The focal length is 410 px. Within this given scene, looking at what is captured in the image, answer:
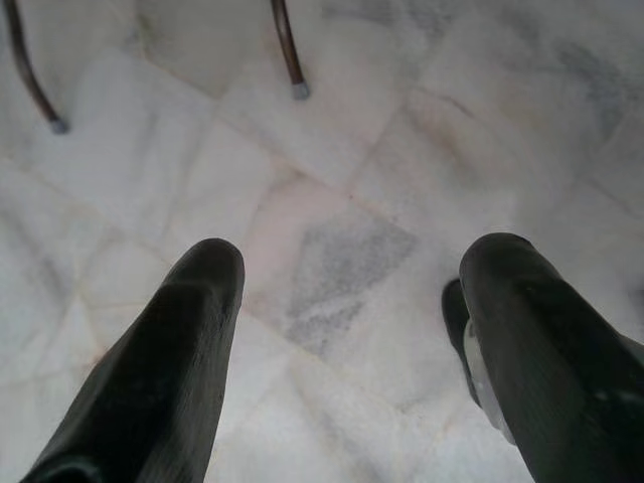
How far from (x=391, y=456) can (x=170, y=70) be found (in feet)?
2.324

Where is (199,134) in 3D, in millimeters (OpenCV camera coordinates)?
(-202, -174, 675)

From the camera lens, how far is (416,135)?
61.0cm

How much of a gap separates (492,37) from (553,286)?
63.6 cm

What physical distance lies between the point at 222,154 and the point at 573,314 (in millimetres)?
649

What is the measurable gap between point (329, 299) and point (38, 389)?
559mm

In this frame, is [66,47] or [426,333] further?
[66,47]

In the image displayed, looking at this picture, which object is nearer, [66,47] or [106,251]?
[106,251]

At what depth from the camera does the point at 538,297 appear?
0.072 meters

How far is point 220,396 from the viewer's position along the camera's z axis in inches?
3.43

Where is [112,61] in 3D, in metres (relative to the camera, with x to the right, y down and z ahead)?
(-0.379, -0.322, 0.741)

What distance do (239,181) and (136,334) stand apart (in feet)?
2.006

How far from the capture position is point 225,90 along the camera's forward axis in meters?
0.666

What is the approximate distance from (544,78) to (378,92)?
234 millimetres

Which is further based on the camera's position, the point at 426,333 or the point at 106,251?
the point at 106,251

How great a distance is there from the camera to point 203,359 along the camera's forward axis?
0.069 meters

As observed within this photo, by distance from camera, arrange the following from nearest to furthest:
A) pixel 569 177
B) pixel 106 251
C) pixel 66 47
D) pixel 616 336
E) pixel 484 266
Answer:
pixel 616 336, pixel 484 266, pixel 569 177, pixel 106 251, pixel 66 47

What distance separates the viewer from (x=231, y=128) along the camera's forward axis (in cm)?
66.2

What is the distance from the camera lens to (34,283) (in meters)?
0.746

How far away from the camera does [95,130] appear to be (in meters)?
0.736

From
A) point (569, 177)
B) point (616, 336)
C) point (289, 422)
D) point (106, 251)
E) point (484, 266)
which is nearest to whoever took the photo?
point (616, 336)

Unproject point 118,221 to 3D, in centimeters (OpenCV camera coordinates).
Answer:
(-35.0, -3.3, 70.7)

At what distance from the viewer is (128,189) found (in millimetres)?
704
